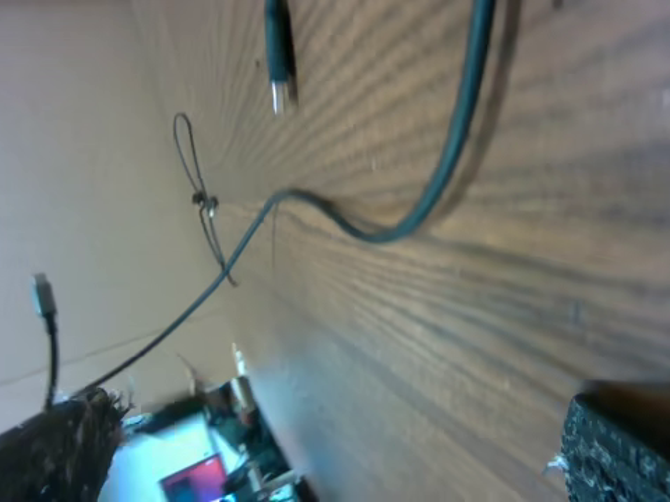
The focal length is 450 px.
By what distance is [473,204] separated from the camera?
0.11 metres

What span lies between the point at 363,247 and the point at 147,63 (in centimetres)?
87.0

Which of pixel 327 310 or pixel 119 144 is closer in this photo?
pixel 327 310

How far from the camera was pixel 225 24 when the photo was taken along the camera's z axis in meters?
0.26

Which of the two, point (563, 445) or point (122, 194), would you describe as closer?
point (563, 445)

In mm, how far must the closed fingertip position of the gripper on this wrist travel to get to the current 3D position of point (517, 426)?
53

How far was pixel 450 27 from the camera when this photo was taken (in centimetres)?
9.7

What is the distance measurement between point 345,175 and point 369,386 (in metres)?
0.11

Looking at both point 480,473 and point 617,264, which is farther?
point 480,473

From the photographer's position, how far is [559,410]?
101 millimetres

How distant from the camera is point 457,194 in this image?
112 millimetres

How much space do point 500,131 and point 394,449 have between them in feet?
0.56

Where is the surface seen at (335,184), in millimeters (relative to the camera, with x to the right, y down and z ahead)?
(1, -27, 183)

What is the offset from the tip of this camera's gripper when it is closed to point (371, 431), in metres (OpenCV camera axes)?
(0.017, 0.062, 0.146)

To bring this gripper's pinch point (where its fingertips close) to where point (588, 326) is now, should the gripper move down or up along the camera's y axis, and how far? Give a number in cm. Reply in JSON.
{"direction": "up", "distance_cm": 1.9}

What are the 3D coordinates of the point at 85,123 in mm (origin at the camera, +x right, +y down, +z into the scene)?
(-483, -248, 889)

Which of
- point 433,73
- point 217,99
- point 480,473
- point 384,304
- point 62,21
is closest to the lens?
point 433,73

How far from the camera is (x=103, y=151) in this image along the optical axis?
904mm

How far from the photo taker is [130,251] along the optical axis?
93.8 cm

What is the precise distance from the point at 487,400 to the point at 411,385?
4.9 cm

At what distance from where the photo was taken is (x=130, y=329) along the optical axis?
954 millimetres

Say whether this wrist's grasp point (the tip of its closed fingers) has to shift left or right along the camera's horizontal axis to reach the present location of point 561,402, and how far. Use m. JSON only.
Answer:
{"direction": "right", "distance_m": 0.048}

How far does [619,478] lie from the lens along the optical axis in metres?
0.08

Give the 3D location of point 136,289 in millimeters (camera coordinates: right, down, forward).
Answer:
(-410, 79, 949)

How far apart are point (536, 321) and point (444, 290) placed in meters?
0.03

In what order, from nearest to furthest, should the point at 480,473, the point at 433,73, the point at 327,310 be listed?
the point at 433,73
the point at 480,473
the point at 327,310

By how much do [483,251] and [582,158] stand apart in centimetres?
3.7
